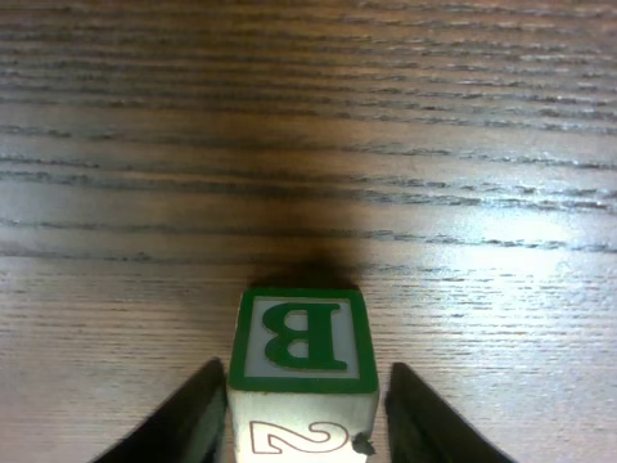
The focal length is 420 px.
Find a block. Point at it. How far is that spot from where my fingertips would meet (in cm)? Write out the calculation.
Where the fingertips would meet: at (303, 383), depth ≈ 9.5 cm
Block: at (304, 394), depth ≈ 8.0 cm
Forward = object depth − fingertip depth = 8.0 − 9.5 = -1.5 cm
Right of the fingertips ≈ 0.0 cm
Down from the fingertips ≈ -0.3 cm
Distance = √(forward² + right² + down²) = √((-1.5)² + 0.0² + (-0.3)²) = 1.5 cm
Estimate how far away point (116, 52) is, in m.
0.073
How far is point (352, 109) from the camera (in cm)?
7.8
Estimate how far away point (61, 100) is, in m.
0.078
